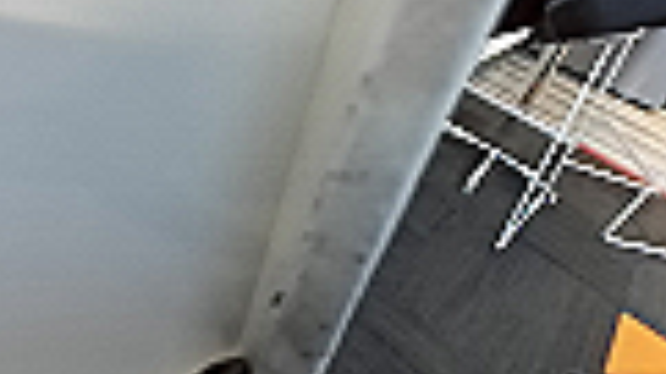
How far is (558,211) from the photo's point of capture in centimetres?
210.7

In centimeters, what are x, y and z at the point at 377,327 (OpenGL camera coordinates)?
(12.2, -39.3, -139.9)

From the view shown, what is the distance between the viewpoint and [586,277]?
5.965 ft

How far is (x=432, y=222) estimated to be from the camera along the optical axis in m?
1.837

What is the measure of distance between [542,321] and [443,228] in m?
0.444

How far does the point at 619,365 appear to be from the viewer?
152.3cm

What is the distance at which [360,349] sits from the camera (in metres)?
1.325

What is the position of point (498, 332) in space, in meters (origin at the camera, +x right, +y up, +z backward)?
(0.492, -0.435, -1.506)

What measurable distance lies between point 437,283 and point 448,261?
0.404 ft

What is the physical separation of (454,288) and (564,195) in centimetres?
94.4

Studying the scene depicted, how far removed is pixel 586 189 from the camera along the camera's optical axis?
2.326 m

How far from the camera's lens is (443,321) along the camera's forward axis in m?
1.481

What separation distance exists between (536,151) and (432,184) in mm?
722

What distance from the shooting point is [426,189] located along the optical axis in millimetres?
1993

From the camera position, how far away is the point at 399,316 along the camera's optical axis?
1449 millimetres

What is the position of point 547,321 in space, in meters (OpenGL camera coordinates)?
(0.678, -0.426, -1.600)
